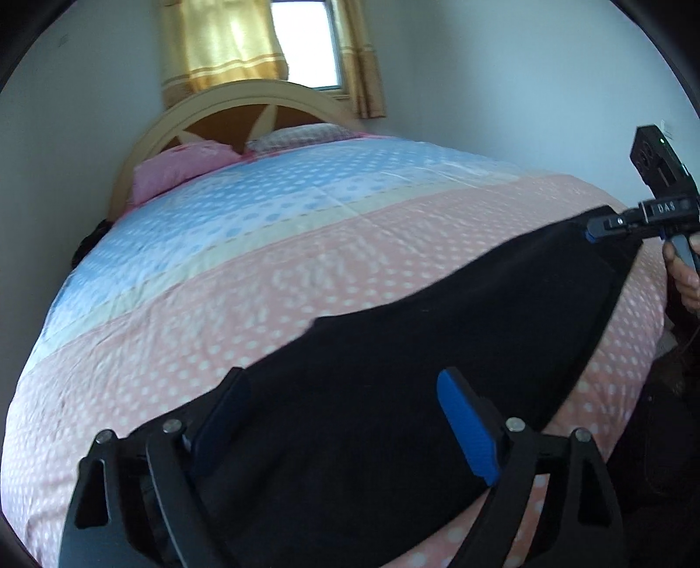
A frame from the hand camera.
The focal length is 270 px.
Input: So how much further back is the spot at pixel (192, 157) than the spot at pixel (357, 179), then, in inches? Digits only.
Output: 17.9
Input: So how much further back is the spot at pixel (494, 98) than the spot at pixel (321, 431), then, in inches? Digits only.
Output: 41.2
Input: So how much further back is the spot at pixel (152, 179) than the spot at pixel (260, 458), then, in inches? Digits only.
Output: 32.9
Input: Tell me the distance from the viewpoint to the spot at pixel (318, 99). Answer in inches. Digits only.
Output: 58.0
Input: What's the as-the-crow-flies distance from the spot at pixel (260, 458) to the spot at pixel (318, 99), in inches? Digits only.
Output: 78.4
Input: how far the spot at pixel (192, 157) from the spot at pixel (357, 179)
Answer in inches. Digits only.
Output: 39.3
